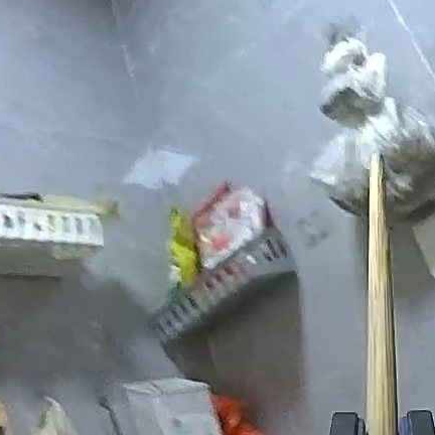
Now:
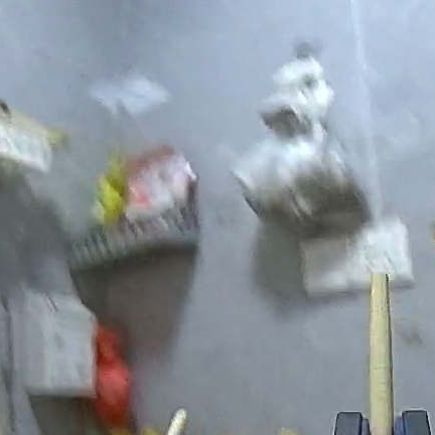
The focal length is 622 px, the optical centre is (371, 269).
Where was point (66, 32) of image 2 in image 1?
[78, 107]
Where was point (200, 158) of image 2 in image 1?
[267, 182]
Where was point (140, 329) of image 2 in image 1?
[262, 384]
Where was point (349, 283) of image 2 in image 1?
out of view
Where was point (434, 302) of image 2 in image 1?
out of view
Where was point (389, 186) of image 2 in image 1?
out of view
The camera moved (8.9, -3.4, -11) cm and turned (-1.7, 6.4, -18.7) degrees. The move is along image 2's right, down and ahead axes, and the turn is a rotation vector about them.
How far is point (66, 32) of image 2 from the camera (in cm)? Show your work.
Match in image 1: (78, 107)
Lens distortion: too large to triangulate
Depth ≈ 112.0 cm
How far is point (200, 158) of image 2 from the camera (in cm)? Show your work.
Match in image 1: (267, 182)
Lens distortion: too large to triangulate
Depth ≈ 110.1 cm
